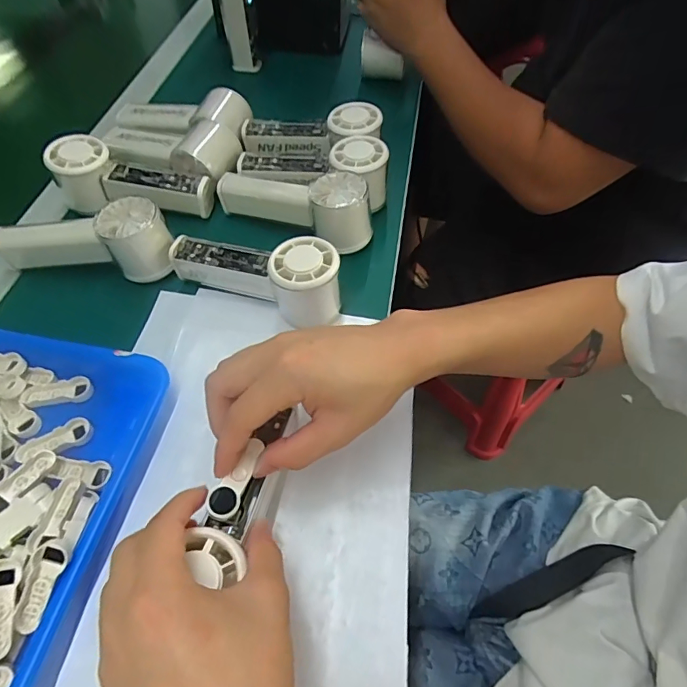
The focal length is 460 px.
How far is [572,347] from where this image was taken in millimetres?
329

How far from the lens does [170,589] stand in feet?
0.66

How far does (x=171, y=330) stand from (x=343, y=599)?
25.4cm

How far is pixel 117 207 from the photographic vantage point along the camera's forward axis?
0.41 meters

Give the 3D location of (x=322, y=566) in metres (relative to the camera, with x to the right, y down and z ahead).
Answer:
(-0.013, 0.144, 0.297)

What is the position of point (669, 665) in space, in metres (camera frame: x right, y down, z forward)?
(0.221, 0.219, 0.312)

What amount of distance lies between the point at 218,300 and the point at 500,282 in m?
0.46

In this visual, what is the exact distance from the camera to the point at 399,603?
28.6cm

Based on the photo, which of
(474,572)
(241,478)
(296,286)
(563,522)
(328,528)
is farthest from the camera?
(563,522)

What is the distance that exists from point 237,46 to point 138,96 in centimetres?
30.3

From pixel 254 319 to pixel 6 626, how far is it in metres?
0.26

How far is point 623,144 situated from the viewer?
42.1 cm

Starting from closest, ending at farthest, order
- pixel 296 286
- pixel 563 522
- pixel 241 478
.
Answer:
pixel 241 478 → pixel 296 286 → pixel 563 522

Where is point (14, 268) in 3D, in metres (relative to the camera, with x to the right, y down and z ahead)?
(-0.306, -0.070, 0.426)

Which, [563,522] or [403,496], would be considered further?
[563,522]

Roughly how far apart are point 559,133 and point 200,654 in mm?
489

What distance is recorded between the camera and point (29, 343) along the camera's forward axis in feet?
1.20

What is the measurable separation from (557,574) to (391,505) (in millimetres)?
193

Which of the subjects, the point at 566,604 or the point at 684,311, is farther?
the point at 566,604

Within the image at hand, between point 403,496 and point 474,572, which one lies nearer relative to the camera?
point 403,496

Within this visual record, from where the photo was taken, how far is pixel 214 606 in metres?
0.20

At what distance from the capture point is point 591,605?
35.9 centimetres

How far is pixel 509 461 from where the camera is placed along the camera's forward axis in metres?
1.08
